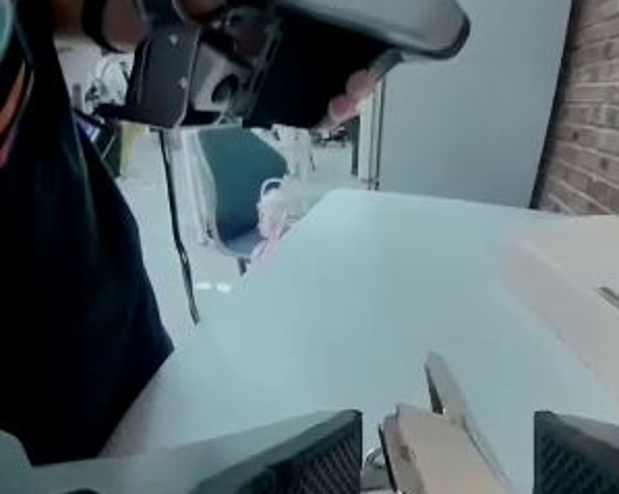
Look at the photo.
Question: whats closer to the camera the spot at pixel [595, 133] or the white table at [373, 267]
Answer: The white table at [373, 267]

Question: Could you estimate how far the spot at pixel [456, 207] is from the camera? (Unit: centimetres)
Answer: 53.2 centimetres

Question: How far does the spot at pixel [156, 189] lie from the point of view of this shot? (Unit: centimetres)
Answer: 315.5 centimetres

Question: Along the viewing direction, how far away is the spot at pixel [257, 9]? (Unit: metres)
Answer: 0.155 metres

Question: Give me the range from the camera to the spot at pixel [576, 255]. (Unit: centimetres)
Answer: 21.1 centimetres

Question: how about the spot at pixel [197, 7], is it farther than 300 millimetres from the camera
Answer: Nope

